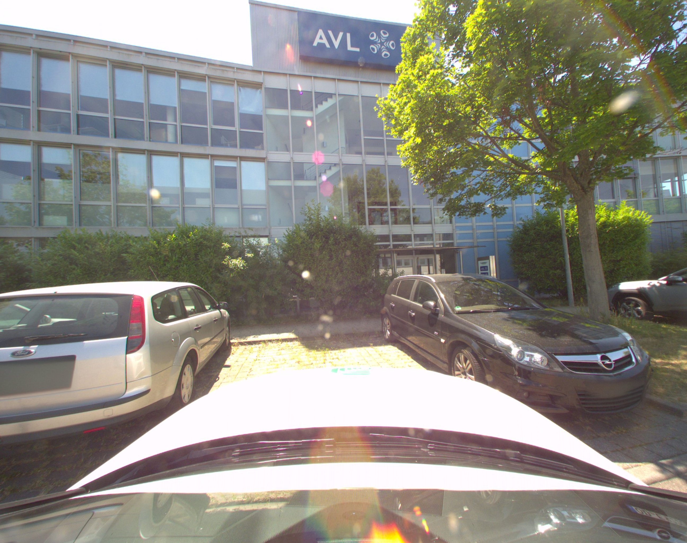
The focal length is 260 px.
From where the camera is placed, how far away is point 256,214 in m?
12.0

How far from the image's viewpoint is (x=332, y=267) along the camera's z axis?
8.40 m

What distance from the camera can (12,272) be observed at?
278 inches

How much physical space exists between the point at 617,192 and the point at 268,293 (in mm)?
19467

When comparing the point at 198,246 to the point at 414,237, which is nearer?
the point at 198,246

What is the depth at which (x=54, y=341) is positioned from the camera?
2.08 metres

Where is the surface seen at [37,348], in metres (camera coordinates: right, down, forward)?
(-2.44, 0.61, 2.02)

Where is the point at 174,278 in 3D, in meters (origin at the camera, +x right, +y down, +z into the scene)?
(-4.96, 0.25, 7.35)

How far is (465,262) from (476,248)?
1.00 metres

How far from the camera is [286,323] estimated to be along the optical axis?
311 inches

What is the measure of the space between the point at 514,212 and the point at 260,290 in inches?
554

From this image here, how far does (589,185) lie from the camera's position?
542cm

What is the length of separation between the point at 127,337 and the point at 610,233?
14146mm

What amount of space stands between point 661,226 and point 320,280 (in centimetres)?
1950

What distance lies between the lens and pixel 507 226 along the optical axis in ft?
46.7

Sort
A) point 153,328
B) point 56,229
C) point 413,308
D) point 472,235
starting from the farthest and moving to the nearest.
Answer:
point 472,235, point 56,229, point 413,308, point 153,328

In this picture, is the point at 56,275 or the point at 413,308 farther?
the point at 56,275

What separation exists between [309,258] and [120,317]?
5837 mm

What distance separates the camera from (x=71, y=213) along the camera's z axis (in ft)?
32.7

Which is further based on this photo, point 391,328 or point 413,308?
point 391,328

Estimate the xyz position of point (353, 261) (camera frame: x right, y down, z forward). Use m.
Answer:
(0.19, -0.27, 8.62)

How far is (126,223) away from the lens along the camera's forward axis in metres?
10.6

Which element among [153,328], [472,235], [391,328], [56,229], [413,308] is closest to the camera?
[153,328]
